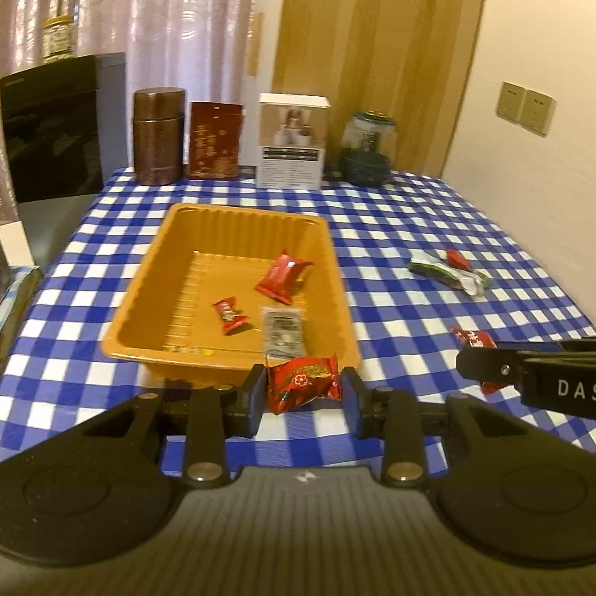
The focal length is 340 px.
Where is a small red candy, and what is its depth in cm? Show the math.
Location: (229, 315)
Endpoints: (222, 298), (237, 328)
Apparent span = √((237 - 222)² + (328 - 298)²) = 34 px
Physical span ≈ 3.7 cm
Depth = focal length × physical span / apparent span = 340 × 3.7 / 34 = 37.0 cm
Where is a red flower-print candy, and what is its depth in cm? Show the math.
Location: (303, 382)
Endpoints: (297, 357), (307, 402)
Apparent span = √((307 - 297)² + (402 - 357)²) = 46 px
Physical span ≈ 2.1 cm
Depth = focal length × physical span / apparent span = 340 × 2.1 / 46 = 15.5 cm
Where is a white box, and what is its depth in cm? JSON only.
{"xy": [292, 140], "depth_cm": 62.1}
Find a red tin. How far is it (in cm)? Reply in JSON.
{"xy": [215, 133], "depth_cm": 61.4}
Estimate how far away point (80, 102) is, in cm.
61.1
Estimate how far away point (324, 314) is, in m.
0.35
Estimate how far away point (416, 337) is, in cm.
39.6
